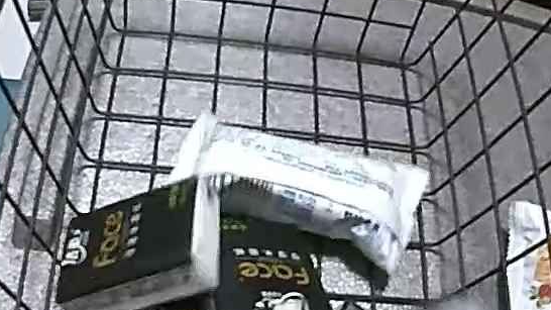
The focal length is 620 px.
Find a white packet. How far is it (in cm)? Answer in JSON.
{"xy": [347, 197], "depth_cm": 27.5}
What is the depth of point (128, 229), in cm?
25.4
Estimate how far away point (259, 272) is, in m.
0.248
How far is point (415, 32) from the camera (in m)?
0.396
